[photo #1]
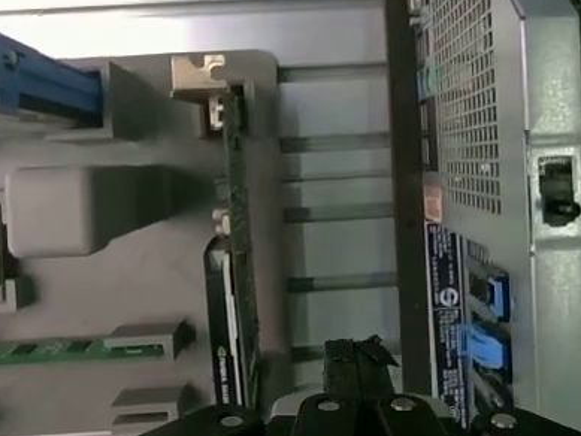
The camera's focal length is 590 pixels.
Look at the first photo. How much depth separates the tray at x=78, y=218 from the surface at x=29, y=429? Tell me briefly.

Estimated 15.3 centimetres.

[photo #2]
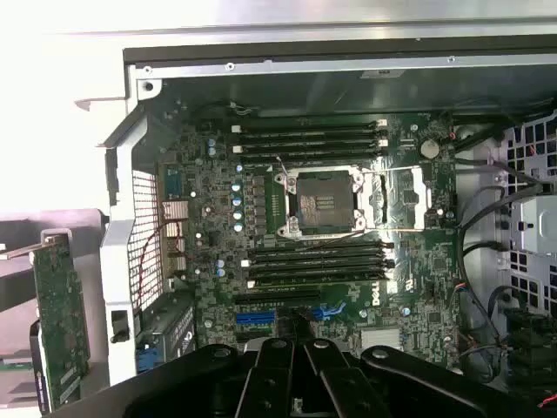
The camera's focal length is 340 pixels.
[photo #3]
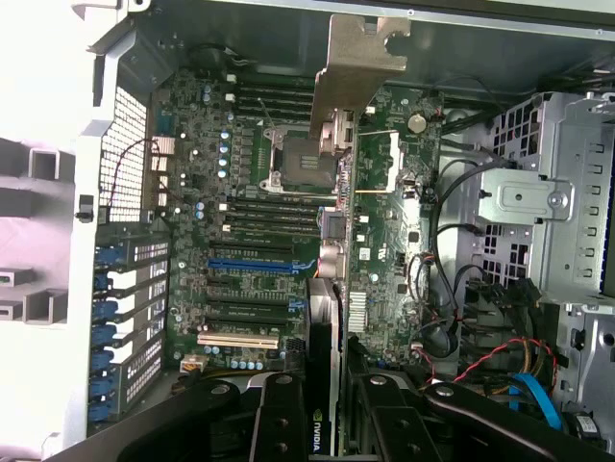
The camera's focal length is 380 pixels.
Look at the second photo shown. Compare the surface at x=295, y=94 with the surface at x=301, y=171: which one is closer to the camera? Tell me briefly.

Pretty sure it's the surface at x=295, y=94.

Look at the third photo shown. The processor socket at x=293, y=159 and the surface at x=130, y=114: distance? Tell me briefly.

About 16.2 centimetres.

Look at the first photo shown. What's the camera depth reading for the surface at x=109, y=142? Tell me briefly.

32.6 centimetres from the camera.

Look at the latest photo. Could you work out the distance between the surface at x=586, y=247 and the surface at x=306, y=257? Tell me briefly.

26.6 centimetres

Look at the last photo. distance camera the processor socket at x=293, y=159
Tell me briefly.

Somewhere near 40.7 centimetres.

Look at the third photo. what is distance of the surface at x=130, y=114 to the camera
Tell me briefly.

The camera is 33.0 centimetres from the surface at x=130, y=114.

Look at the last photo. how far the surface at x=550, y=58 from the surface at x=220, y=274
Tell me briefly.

About 36.6 centimetres.

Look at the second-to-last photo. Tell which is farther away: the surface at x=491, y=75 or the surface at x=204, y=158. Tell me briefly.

The surface at x=204, y=158 is deeper.

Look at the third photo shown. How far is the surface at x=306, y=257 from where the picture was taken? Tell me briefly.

Maybe 41.2 centimetres.

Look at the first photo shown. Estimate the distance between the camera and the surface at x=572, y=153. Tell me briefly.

It's roughly 16.2 centimetres from the lens.

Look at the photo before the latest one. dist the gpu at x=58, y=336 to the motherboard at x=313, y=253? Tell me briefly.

It's about 25.4 centimetres.

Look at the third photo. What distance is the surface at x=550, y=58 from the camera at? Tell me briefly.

I'd estimate 31.0 centimetres.

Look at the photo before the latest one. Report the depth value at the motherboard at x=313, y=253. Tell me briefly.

Its depth is about 35.9 centimetres.

